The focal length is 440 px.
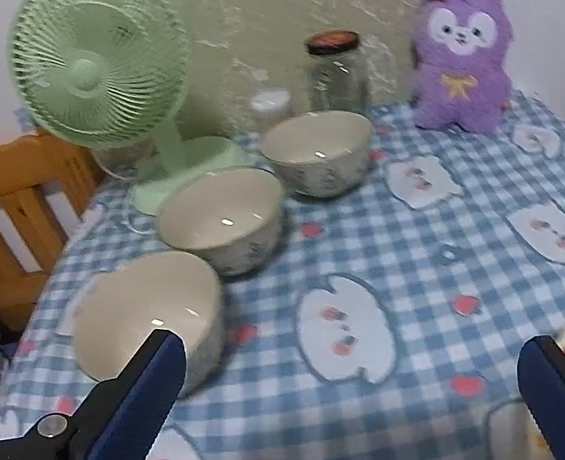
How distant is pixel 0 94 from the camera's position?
0.613 m

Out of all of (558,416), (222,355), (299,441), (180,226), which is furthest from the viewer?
(180,226)

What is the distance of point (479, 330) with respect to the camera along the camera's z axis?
0.312m

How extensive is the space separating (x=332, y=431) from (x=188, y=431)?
10.9 centimetres

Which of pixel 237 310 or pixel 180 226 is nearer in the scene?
pixel 237 310

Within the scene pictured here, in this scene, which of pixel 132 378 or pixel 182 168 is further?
pixel 182 168

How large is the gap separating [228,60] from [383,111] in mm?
248

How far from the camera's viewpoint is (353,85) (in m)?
0.541

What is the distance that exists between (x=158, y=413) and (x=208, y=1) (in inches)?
23.13

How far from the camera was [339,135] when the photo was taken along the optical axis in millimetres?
507

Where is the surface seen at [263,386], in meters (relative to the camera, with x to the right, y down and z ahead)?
(-0.017, 0.119, 0.321)

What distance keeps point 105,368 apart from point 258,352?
0.406ft

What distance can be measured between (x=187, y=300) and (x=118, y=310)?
2.35 inches

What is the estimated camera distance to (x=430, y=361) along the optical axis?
304 mm

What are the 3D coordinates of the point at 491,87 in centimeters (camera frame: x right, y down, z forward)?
(26.7, -18.6, 50.3)

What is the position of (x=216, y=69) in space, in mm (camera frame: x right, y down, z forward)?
(-102, -235, 616)

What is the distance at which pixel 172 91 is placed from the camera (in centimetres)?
43.8

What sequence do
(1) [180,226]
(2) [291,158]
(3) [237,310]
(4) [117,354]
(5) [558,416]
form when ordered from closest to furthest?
(5) [558,416], (4) [117,354], (3) [237,310], (1) [180,226], (2) [291,158]

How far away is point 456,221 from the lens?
41.6 cm

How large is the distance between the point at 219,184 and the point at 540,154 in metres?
0.378

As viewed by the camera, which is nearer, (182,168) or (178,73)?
(178,73)

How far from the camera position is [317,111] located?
0.562 metres

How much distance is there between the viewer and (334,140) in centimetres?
51.0
